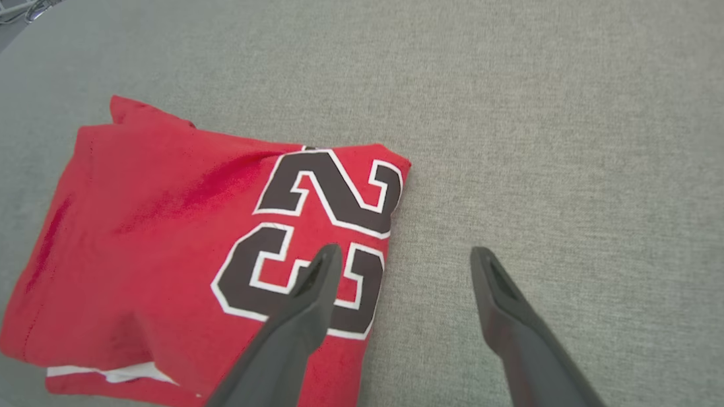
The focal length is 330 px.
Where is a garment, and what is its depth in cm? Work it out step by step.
Location: (196, 212)
Edges: (170, 405), (230, 135)
Size in the image = √((230 − 170)² + (405 − 135)²) = 277 px
True size ≈ 15.9 cm
Depth = focal length × true size / size in the image = 330 × 15.9 / 277 = 18.9 cm
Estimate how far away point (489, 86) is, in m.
0.205
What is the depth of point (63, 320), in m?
0.169
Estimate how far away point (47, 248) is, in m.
0.190
